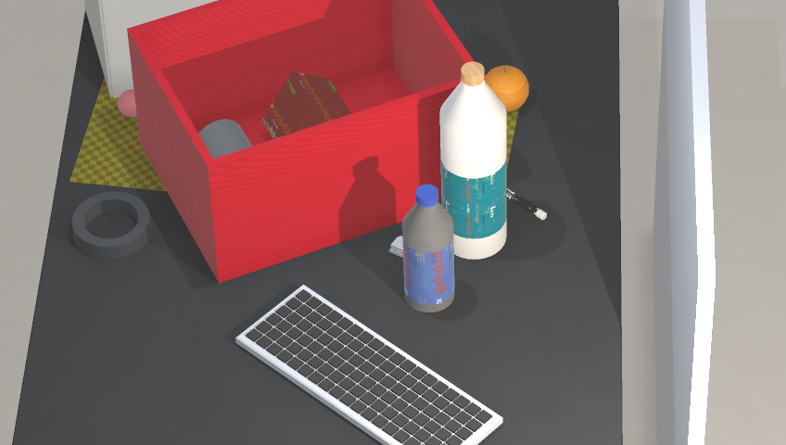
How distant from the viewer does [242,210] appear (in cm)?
419.9

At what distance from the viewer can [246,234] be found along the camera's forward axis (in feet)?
13.883

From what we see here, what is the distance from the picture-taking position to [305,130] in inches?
163.84

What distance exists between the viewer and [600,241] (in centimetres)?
431.2

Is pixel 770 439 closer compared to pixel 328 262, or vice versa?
pixel 328 262

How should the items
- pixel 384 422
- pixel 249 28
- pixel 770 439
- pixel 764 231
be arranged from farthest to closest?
pixel 764 231
pixel 770 439
pixel 249 28
pixel 384 422

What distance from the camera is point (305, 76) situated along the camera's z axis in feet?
14.459

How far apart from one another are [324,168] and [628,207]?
1.258 metres

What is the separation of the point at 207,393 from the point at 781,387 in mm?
1280

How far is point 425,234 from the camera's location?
412.7 cm

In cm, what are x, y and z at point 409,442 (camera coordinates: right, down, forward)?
(2.1, 28.2, 404.5)

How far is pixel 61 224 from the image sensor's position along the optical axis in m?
4.360

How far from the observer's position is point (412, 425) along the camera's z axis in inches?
160.08

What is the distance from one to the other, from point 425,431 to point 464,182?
35.2 centimetres

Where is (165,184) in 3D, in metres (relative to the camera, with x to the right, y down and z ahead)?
(-0.317, -0.054, 4.394)

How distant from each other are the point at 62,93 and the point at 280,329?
1524mm

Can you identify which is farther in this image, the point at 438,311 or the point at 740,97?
the point at 740,97
